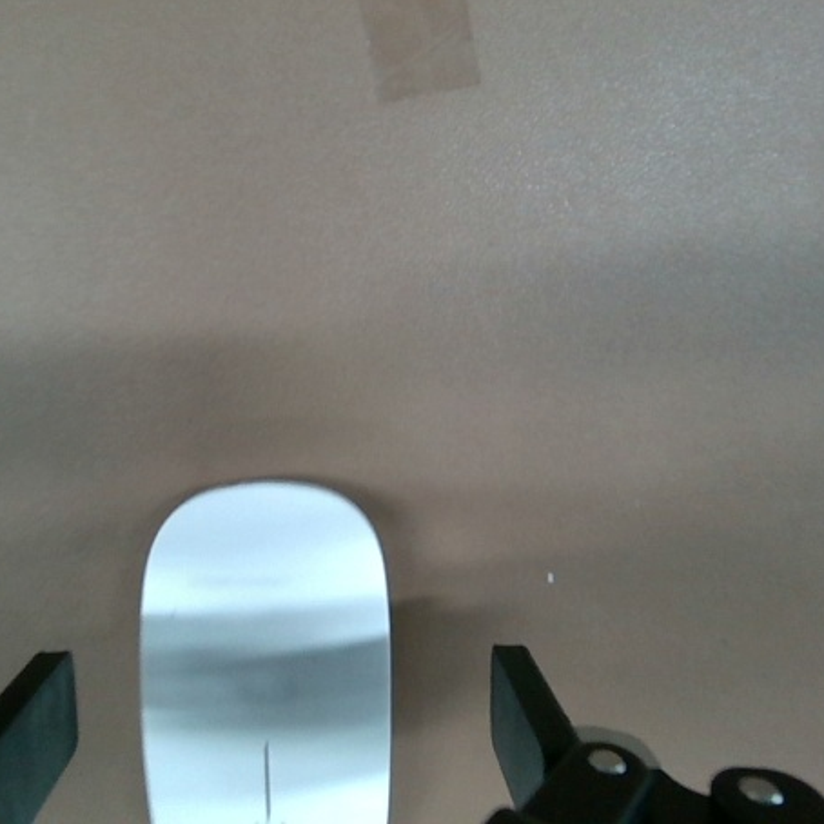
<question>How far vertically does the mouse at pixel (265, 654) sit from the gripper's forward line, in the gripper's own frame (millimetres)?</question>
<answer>Up 3 millimeters.</answer>
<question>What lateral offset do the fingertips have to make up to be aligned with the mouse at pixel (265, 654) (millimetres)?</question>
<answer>Left 4 millimeters.</answer>
